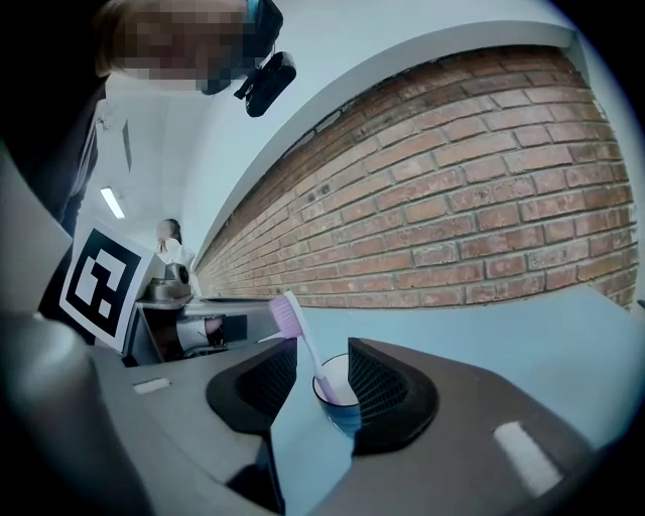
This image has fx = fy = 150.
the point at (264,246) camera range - 804mm.
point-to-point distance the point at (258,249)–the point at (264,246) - 79mm.
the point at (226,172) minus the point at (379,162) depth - 332mm.
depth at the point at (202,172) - 1086mm.
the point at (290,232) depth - 650mm.
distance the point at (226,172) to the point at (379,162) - 809mm.
